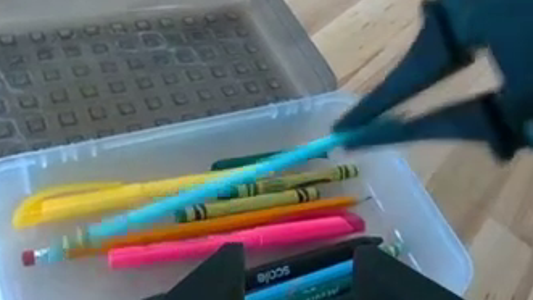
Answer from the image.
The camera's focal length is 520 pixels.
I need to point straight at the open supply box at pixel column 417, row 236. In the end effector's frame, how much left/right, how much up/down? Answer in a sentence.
The in-plane displacement from the gripper axis to the open supply box at pixel column 417, row 236 amounts to 7.9 cm to the right and 7.5 cm down.

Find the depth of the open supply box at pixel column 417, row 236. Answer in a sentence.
The open supply box at pixel column 417, row 236 sits about 29.7 cm away.

